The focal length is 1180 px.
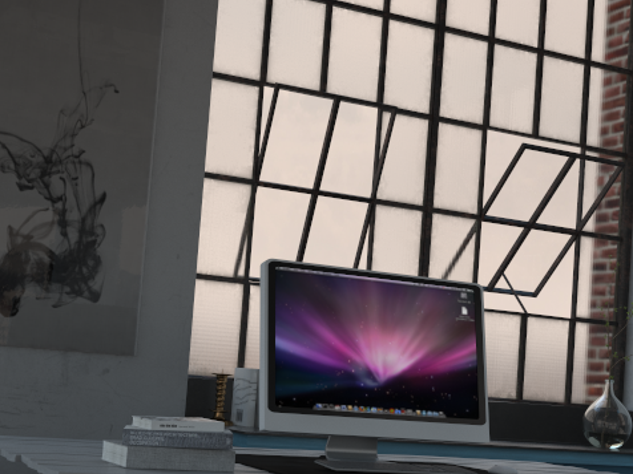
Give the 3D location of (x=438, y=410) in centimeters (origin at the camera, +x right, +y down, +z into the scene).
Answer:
(35, 50, 336)

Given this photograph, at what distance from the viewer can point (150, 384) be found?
469 centimetres

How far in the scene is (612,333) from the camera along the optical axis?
20.3 feet

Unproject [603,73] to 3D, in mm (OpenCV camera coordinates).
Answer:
(1511, -860, 6295)

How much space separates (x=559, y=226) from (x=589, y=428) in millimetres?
1091

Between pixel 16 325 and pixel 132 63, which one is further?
pixel 132 63

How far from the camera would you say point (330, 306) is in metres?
3.29

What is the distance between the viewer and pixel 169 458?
107 inches

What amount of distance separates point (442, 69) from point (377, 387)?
282 centimetres

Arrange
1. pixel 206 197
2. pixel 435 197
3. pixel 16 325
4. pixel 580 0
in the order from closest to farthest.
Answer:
1. pixel 16 325
2. pixel 206 197
3. pixel 435 197
4. pixel 580 0

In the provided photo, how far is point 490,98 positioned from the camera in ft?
19.5

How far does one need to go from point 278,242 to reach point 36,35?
4.90 ft

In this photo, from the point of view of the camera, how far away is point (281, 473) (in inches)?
111

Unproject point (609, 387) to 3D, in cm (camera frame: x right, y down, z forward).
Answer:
(140, 72, 562)

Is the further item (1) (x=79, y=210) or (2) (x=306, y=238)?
(2) (x=306, y=238)

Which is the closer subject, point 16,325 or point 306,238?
point 16,325

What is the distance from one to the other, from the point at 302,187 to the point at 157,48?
1.00 metres

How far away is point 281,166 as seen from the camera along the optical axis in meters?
5.36

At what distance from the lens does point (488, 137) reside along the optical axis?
36740 mm

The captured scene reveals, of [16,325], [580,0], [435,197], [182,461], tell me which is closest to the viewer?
[182,461]

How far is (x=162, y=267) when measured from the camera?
4.76m

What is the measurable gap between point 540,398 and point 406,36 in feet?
6.34

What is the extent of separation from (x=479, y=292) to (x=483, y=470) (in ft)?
1.74
